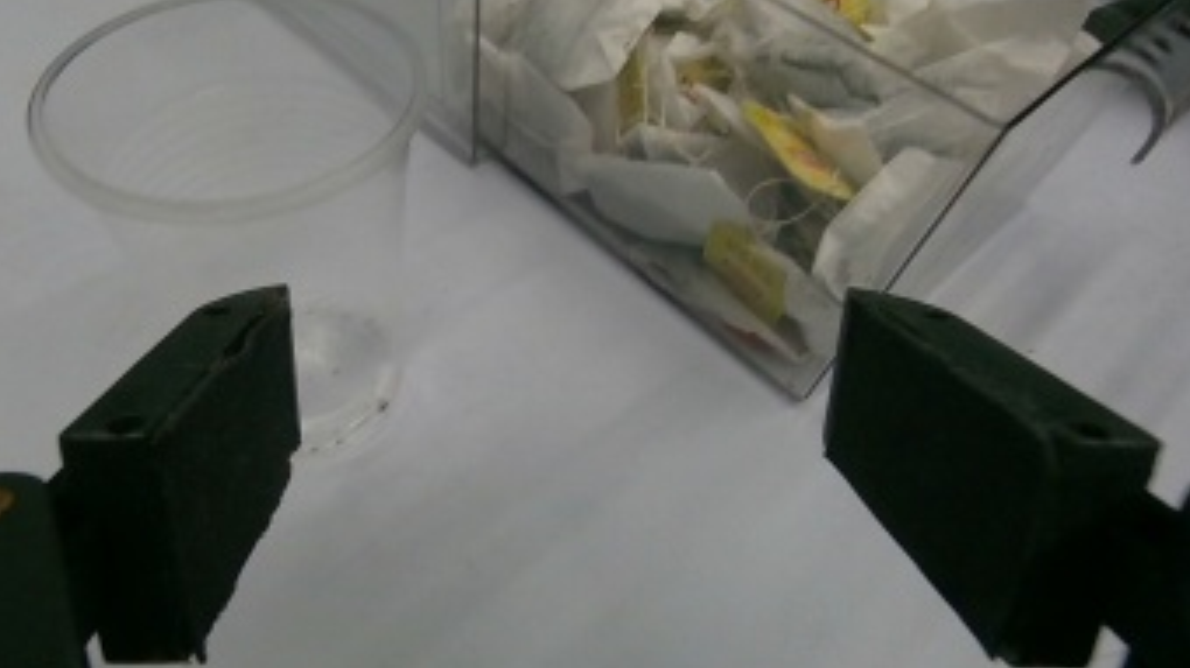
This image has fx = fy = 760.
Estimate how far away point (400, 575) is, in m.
0.18
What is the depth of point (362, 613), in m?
0.17
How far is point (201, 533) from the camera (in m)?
0.07
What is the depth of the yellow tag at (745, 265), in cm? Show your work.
True size: about 2.6 cm
Edge pixels: (710, 230), (782, 302)
Size in the image = sqrt((782 - 710)^2 + (302 - 230)^2) = 102 px
Depth = focal length * true size / size in the image = 760 * 2.6 / 102 = 19.4 cm
